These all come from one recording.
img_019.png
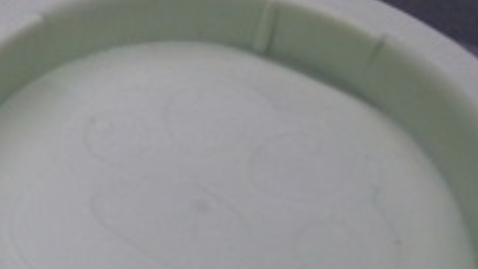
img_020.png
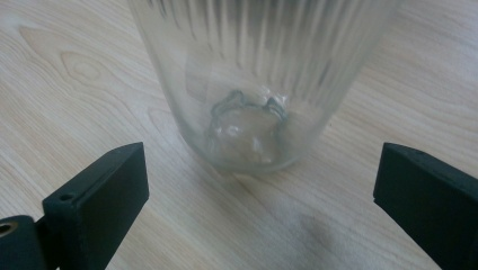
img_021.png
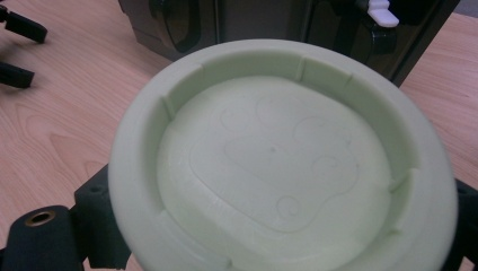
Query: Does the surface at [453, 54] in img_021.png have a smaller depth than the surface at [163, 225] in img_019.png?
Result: No.
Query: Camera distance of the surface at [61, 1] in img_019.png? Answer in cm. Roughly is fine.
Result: Roughly 9 cm.
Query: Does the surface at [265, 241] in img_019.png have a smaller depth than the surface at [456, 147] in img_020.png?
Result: Yes.
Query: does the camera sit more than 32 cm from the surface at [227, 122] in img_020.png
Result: No.
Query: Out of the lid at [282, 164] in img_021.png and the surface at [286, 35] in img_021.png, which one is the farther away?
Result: The surface at [286, 35] in img_021.png.
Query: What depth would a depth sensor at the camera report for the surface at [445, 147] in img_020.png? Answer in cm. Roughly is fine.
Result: Roughly 15 cm.
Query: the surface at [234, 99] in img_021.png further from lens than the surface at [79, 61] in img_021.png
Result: No.
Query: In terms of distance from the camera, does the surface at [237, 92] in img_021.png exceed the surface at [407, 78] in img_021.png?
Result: No.
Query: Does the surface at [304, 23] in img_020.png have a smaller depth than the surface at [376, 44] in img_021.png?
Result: No.
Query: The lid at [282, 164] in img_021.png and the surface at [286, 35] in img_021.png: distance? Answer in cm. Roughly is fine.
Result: Roughly 12 cm.
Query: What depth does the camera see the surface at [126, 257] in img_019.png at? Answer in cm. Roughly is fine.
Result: Roughly 8 cm.
